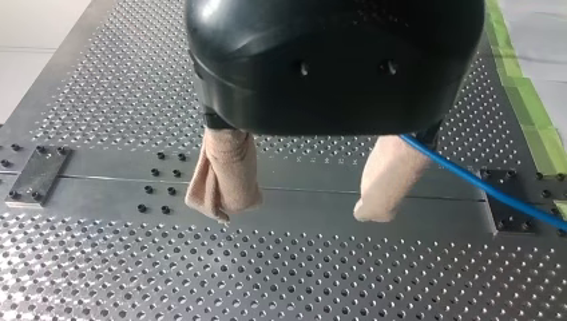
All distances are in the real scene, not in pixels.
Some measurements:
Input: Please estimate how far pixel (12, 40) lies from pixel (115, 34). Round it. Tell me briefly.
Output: Approximately 8 in.
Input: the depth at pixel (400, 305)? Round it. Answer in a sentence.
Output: The depth is 18 in.
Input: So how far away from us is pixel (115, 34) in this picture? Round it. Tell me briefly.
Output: Close to 30 in.
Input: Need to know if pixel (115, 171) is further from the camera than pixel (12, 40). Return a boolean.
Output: false
